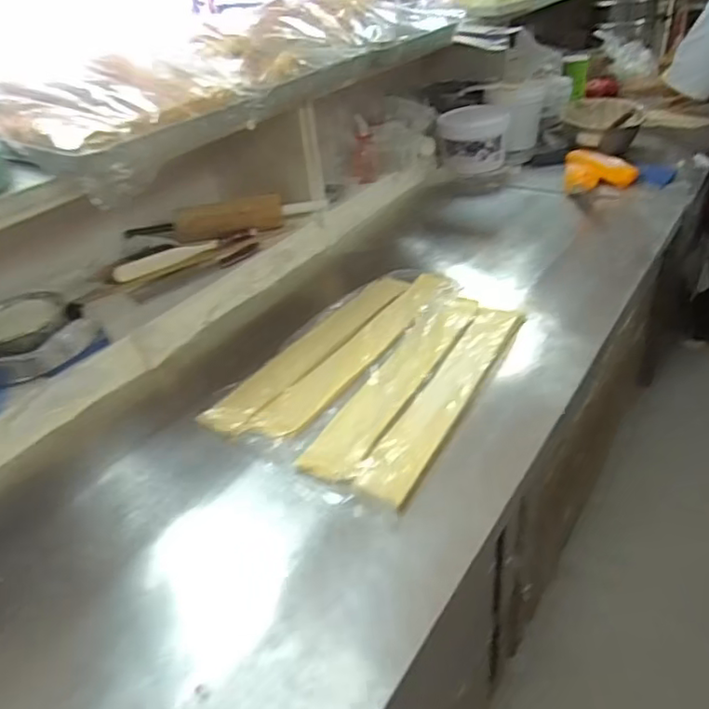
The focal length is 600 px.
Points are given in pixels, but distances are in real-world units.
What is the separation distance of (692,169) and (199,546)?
5.754ft

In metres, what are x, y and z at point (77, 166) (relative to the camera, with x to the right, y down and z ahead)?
(-0.453, -0.309, 0.984)

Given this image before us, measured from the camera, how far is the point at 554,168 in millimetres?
1972

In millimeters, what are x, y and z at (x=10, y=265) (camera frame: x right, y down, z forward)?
(-791, -205, 1383)

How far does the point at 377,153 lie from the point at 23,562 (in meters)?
1.405

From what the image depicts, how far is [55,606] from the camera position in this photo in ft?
2.693

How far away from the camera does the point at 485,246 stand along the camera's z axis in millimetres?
1608

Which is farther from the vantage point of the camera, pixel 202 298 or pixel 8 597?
pixel 202 298

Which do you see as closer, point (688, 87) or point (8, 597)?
point (8, 597)

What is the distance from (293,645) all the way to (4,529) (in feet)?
1.749

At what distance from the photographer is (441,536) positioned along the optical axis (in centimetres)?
82.2

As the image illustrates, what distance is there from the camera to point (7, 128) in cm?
103.0

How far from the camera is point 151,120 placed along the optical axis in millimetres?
1028

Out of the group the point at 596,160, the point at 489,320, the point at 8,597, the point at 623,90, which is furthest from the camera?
the point at 623,90

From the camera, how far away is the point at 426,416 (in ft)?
3.345

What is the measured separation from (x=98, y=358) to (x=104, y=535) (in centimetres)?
40.9

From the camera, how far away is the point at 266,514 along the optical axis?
2.961ft

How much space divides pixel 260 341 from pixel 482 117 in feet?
3.619

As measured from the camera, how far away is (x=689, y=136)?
6.748 feet

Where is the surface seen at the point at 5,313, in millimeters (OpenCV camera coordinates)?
(-688, -82, 1184)

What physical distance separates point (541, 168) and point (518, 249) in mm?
645

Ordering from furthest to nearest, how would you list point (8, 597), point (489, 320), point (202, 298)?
point (202, 298) → point (489, 320) → point (8, 597)

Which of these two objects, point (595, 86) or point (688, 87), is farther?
point (595, 86)
